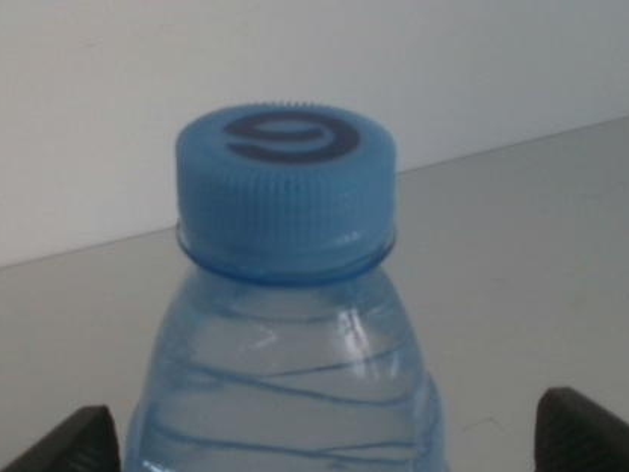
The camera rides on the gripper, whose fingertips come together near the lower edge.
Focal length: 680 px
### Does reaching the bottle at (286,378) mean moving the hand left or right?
left

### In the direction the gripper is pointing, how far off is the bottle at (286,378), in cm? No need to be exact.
17 cm

